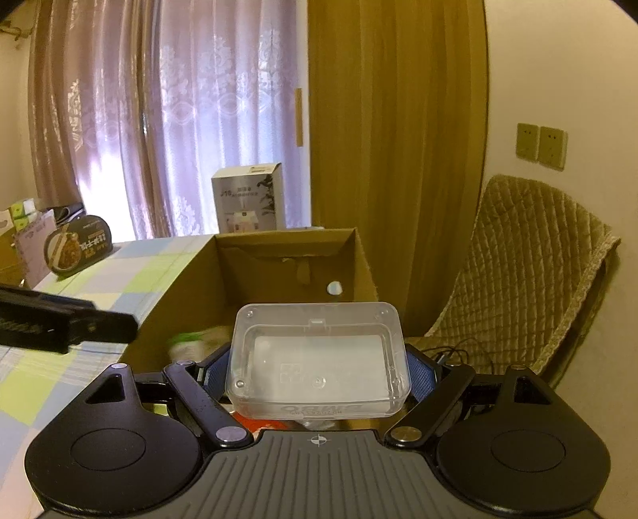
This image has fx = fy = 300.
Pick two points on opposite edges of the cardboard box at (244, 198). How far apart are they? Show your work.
Physical span ≈ 14.9 cm
Endpoints: (214, 201), (283, 196)
Span in pixels = sqrt((283 - 214)^2 + (201 - 196)^2) = 69 px
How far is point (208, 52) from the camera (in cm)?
114.0
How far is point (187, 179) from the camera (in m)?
1.48
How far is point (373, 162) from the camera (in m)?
0.71
